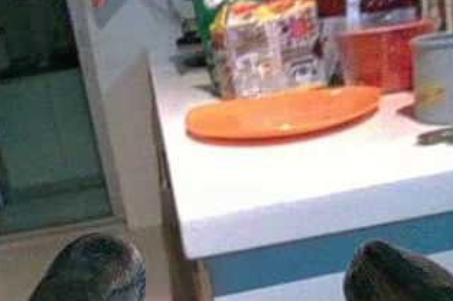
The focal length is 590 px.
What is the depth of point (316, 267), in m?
0.46
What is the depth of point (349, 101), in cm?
67.5
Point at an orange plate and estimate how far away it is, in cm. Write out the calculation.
Pixel: (296, 113)
Edges: (186, 128), (378, 101)
Size in pixels = sqrt((378 - 186)^2 + (128 - 101)^2) = 194 px
Actual size: about 21.3 cm
Distance = focal length * actual size / size in pixels = 590 * 21.3 / 194 = 64.8 cm
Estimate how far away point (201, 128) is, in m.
0.67
